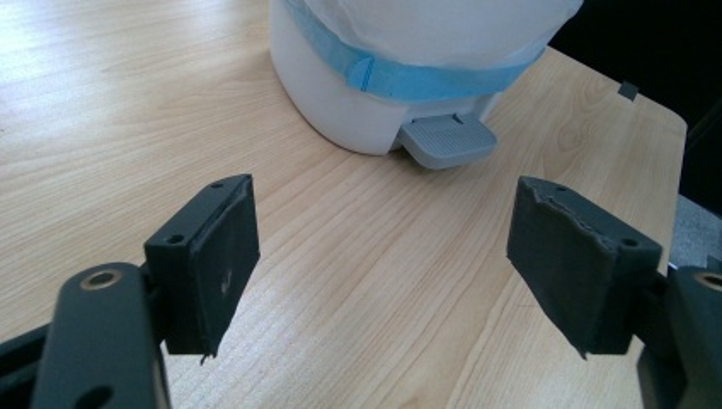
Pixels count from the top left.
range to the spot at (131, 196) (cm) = 20
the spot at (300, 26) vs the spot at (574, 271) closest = spot at (574, 271)
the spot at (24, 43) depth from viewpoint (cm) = 26
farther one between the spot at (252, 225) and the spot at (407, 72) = spot at (407, 72)
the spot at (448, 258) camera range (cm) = 22
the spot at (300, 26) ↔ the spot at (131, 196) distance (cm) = 14
